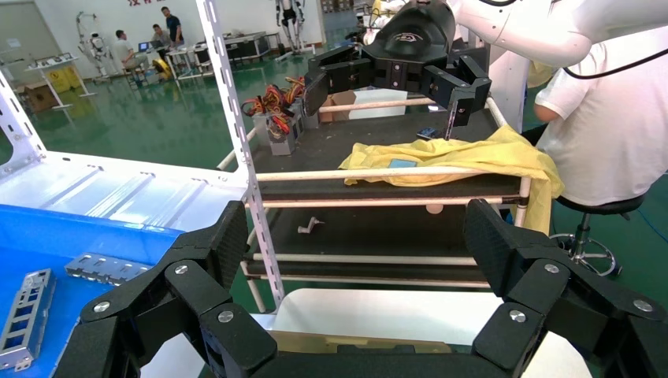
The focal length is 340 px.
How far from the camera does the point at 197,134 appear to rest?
14.808ft

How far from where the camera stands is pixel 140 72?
637.6 cm

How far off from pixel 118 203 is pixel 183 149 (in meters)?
3.84

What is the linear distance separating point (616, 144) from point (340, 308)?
1014mm

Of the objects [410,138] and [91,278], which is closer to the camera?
[91,278]

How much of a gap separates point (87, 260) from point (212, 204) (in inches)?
8.40

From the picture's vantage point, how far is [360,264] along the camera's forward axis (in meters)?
1.41

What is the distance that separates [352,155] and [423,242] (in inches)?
19.67

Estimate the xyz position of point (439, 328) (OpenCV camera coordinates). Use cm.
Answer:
(21.5, 28.0, 70.3)

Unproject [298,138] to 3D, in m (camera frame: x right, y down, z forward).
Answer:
(-0.168, -0.250, 1.580)

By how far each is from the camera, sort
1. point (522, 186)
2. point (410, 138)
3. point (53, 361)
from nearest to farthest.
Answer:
1. point (53, 361)
2. point (522, 186)
3. point (410, 138)

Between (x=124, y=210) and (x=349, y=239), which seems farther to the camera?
(x=349, y=239)

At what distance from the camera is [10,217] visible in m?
0.48

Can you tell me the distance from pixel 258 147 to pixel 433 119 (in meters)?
0.81

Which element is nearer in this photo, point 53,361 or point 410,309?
point 53,361

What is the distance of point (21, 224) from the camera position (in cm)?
48.3

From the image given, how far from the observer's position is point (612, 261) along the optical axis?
1607 millimetres

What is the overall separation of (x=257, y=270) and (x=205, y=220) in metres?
0.85

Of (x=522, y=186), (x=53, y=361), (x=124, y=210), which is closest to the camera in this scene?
(x=53, y=361)

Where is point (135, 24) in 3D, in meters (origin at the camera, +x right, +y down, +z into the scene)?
(-3.580, -3.036, 6.113)

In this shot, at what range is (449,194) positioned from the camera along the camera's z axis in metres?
1.10

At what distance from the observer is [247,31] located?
649.0 cm

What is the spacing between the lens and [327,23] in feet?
20.94
